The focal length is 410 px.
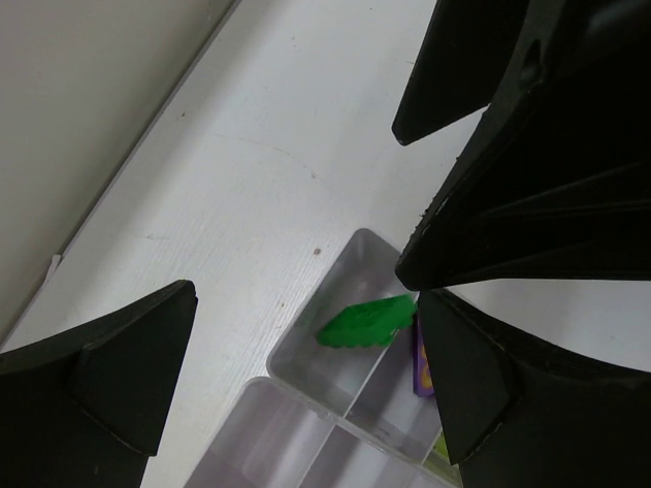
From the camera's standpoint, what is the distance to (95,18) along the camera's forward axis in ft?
1.08

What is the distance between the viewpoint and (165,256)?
0.37m

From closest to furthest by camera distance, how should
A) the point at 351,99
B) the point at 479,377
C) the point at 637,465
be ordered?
the point at 637,465 → the point at 479,377 → the point at 351,99

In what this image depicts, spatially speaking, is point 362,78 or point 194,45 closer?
point 362,78

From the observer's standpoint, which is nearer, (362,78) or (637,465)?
(637,465)

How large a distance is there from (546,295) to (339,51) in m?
0.31

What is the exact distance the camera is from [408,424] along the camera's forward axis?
1.012ft

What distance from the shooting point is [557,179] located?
9.4cm

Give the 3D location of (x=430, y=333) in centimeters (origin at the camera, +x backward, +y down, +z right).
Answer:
(-13.5, 3.0, 3.5)

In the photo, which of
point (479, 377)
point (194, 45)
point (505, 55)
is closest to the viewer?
point (479, 377)

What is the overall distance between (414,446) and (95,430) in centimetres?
22.0

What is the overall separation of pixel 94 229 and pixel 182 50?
0.21 m

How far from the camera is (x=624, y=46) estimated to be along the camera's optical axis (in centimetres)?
6.5

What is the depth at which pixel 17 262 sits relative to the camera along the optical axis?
36.1 centimetres

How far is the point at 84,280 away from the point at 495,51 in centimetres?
38.1

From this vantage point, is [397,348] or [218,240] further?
[218,240]

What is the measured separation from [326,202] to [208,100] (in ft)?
0.56

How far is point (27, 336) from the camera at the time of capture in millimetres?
365

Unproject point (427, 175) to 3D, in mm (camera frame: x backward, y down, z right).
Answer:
(-372, -62, 93)

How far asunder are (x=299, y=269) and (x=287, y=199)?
0.225 feet

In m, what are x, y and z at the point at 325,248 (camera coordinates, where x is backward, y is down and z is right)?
(-0.362, 0.004, 0.000)

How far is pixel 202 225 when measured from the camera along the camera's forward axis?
38.0 cm

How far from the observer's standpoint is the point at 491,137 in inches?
3.39
